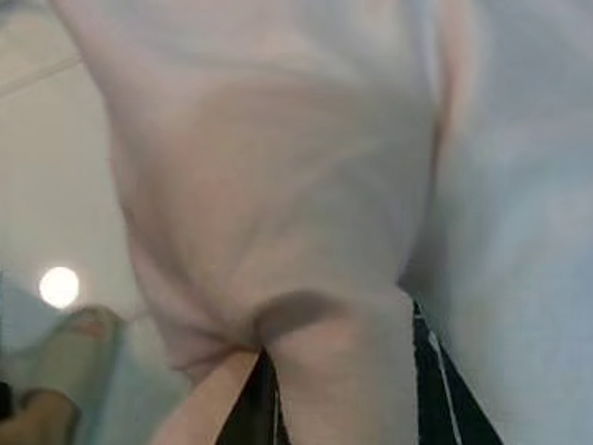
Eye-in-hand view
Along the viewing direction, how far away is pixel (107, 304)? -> Pixel (107, 304) sits about 34.2 inches away.
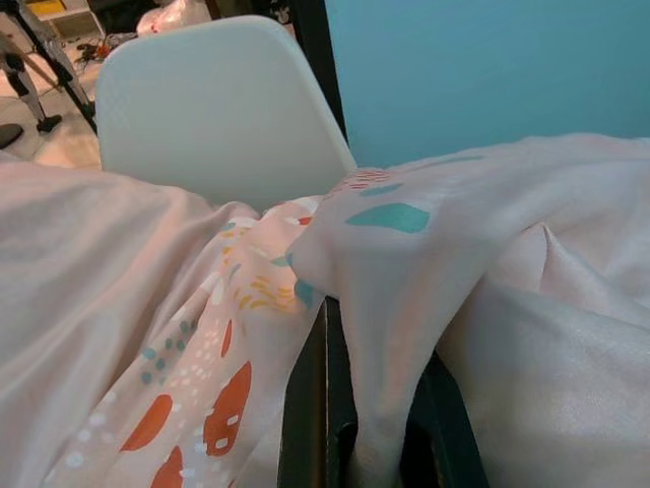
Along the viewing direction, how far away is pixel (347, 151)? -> Pixel (347, 151) sits about 17.7 inches away.
